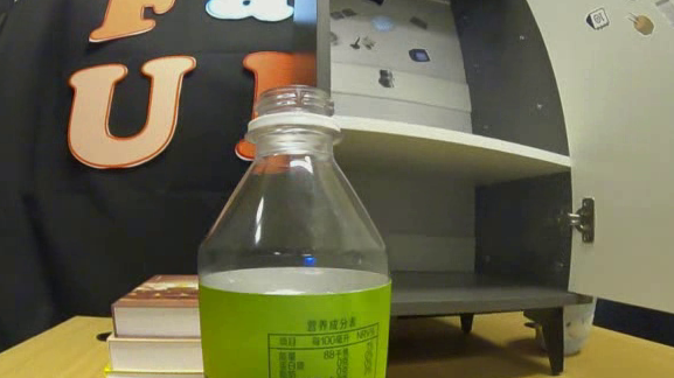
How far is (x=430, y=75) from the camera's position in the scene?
2.406 ft

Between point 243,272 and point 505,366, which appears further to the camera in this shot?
point 505,366

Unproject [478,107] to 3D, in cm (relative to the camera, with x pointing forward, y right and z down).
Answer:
(70.5, 28.3, -19.7)

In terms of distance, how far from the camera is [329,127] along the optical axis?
12.2 cm

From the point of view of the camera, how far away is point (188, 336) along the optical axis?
0.342 meters

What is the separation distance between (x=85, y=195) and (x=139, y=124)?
0.215 m

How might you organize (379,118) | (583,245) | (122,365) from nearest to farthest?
(122,365) < (583,245) < (379,118)

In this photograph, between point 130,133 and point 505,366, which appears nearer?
point 505,366

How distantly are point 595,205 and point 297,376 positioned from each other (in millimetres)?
455

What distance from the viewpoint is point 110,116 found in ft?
2.374

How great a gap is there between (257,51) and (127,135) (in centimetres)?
36.1

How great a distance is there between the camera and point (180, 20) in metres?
0.799

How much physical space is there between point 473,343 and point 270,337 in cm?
59.6

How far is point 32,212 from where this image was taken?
2.183ft

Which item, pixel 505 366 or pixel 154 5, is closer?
pixel 505 366

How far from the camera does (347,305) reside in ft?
0.297

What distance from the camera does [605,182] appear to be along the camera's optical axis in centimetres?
37.6

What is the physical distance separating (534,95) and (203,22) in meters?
0.744

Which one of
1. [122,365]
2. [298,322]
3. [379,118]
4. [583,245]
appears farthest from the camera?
[379,118]

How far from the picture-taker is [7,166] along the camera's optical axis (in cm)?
64.0

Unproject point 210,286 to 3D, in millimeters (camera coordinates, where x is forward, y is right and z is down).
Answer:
(94, -34, 29)

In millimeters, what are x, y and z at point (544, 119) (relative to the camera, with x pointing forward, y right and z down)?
(508, 319, -139)

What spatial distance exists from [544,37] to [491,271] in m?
0.464
